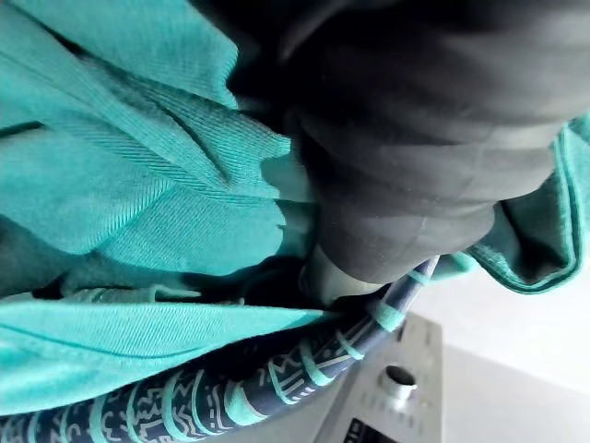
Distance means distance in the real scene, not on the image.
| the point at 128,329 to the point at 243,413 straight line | 4.4 cm |
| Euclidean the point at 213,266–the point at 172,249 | 1.3 cm |
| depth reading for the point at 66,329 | 8.0 cm |
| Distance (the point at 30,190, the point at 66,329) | 3.9 cm |
